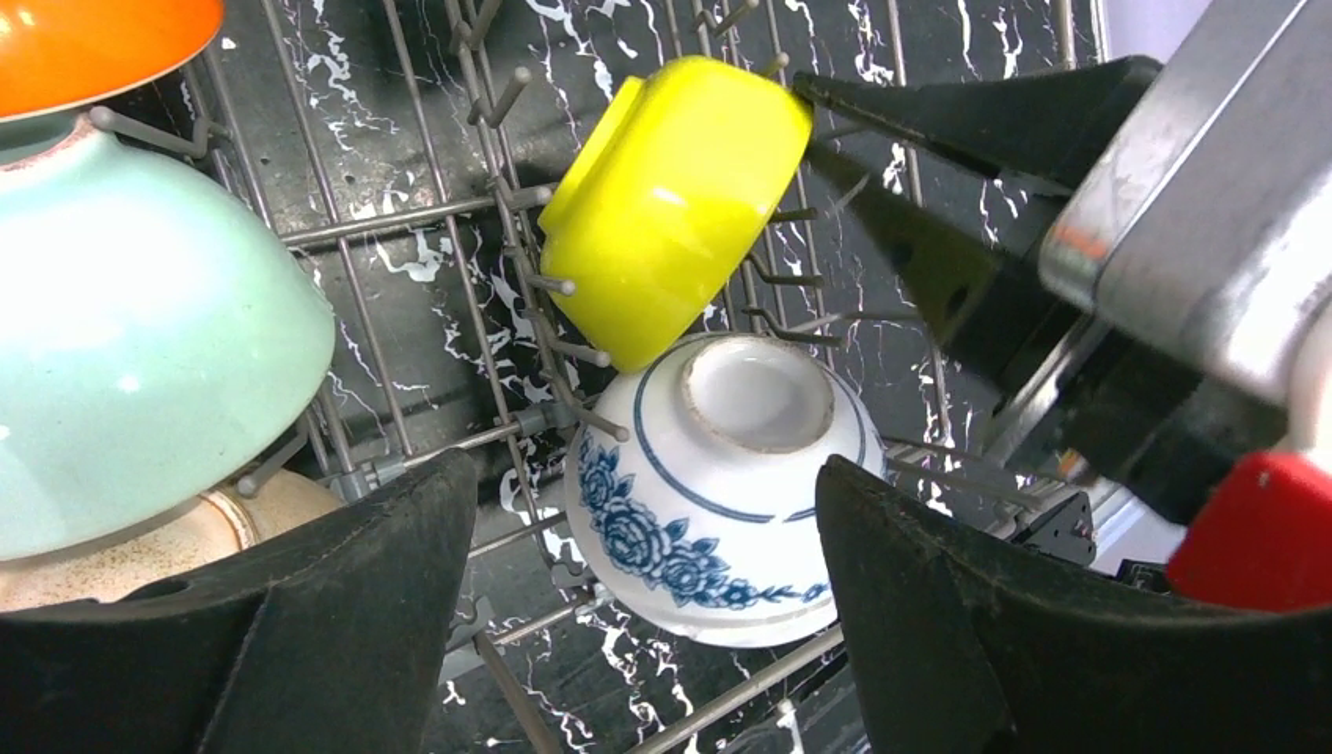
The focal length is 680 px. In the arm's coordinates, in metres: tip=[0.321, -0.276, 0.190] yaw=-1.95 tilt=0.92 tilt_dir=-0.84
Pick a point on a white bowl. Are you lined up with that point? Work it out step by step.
White bowl: at (691, 495)
Spot straight below the gripper: (446, 395)
Gap right in the picture ~ 0.038 m
Gap up in the picture ~ -0.020 m
Picture right, in the arm's axes = (cos(yaw), sin(yaw)) = (cos(-1.95), sin(-1.95)) = (-0.370, -0.929)
Picture up, in the arm's axes = (-sin(yaw), cos(yaw)) = (0.929, -0.370)
Move = gap right * picture right + gap up * picture up = 0.038 * (-0.370, -0.929) + (-0.020) * (0.929, -0.370) = (-0.033, -0.028) m
Goal = tip + move = (0.321, -0.276) + (-0.033, -0.028) = (0.288, -0.304) m
Distance to move = sqrt((-0.033)**2 + (-0.028)**2) = 0.043 m
Lined up (within 0.02 m)? 0.043 >= 0.02, so no
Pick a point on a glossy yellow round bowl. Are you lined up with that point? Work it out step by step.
Glossy yellow round bowl: at (673, 187)
Spot straight below the gripper: (446, 395)
Gap right in the picture ~ 0.033 m
Gap up in the picture ~ 0.070 m
Picture right, in the arm's axes = (cos(yaw), sin(yaw)) = (cos(-1.95), sin(-1.95)) = (-0.370, -0.929)
Picture up, in the arm's axes = (-sin(yaw), cos(yaw)) = (0.929, -0.370)
Move = gap right * picture right + gap up * picture up = 0.033 * (-0.370, -0.929) + 0.070 * (0.929, -0.370) = (0.053, -0.057) m
Goal = tip + move = (0.321, -0.276) + (0.053, -0.057) = (0.374, -0.333) m
Distance to move = sqrt(0.053**2 + (-0.057)**2) = 0.078 m
Lined up (within 0.02 m)? 0.078 >= 0.02, so no
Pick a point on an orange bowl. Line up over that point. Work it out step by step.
Orange bowl: at (85, 47)
Spot straight below the gripper: (446, 395)
Gap right in the picture ~ -0.102 m
Gap up in the picture ~ 0.088 m
Picture right, in the arm's axes = (cos(yaw), sin(yaw)) = (cos(-1.95), sin(-1.95)) = (-0.370, -0.929)
Picture up, in the arm's axes = (-sin(yaw), cos(yaw)) = (0.929, -0.370)
Move = gap right * picture right + gap up * picture up = -0.102 * (-0.370, -0.929) + 0.088 * (0.929, -0.370) = (0.119, 0.062) m
Goal = tip + move = (0.321, -0.276) + (0.119, 0.062) = (0.440, -0.214) m
Distance to move = sqrt(0.119**2 + 0.062**2) = 0.134 m
Lined up to begin with (within 0.02 m)? 0.134 >= 0.02, so no
